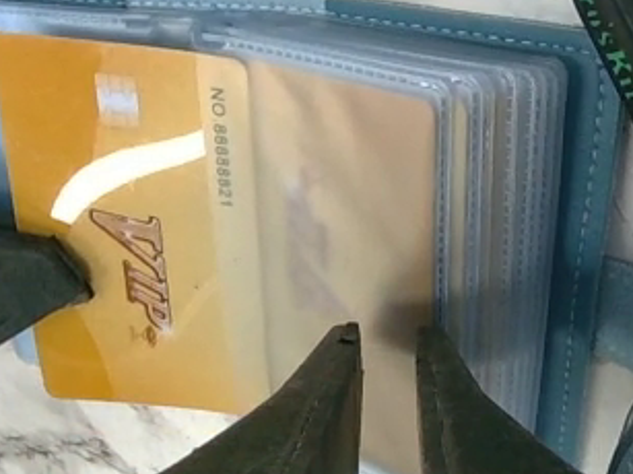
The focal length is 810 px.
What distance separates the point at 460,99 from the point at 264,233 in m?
0.054

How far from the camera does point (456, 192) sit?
0.430 ft

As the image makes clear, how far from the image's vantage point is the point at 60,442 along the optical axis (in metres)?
0.305

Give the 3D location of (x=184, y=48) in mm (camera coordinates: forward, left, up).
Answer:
(154, 24, 35)

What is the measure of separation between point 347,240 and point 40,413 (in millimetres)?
197

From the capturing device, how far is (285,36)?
145 millimetres

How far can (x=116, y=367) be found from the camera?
0.629 feet

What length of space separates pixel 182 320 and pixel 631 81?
4.25 inches

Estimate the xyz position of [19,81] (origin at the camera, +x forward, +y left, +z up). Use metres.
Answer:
(0.165, 0.057, 0.030)

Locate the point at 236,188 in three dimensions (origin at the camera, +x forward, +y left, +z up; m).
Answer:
(0.159, 0.015, 0.009)

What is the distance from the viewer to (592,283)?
0.473 feet

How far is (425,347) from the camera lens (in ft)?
0.430

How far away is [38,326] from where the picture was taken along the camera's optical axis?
0.629 feet

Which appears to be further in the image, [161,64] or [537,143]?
[161,64]

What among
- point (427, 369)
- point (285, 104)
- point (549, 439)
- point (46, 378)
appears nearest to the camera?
point (427, 369)

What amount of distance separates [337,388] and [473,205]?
4.1 cm

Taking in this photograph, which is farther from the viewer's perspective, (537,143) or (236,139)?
(236,139)

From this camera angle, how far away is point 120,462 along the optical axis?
0.287 metres

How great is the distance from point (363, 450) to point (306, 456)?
0.087 meters

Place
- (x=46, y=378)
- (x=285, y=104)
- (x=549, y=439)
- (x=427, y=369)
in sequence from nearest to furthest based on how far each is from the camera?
1. (x=427, y=369)
2. (x=285, y=104)
3. (x=549, y=439)
4. (x=46, y=378)

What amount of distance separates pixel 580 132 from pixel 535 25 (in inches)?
0.77

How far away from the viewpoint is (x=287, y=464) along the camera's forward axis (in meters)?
0.086

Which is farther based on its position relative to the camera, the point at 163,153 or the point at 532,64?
the point at 163,153
